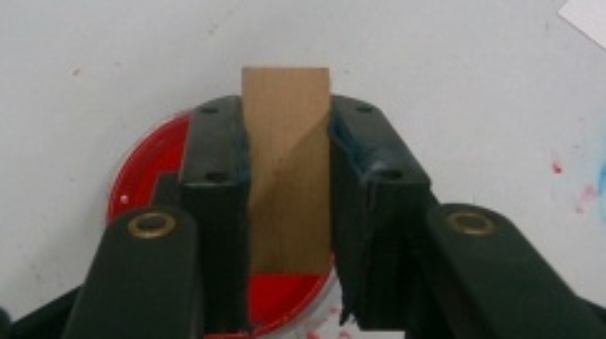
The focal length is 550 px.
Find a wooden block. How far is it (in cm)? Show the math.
Pixel: (285, 91)
Edges: (285, 68), (287, 271)
Size in the image = sqrt((287 - 285)**2 + (271 - 68)**2) = 203 px
Physical size ~ 3.9 cm
Depth = focal length * physical size / size in the image = 550 * 3.9 / 203 = 10.6 cm
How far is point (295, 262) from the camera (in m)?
0.105
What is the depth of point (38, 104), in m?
0.203
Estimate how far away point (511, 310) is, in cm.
6.1
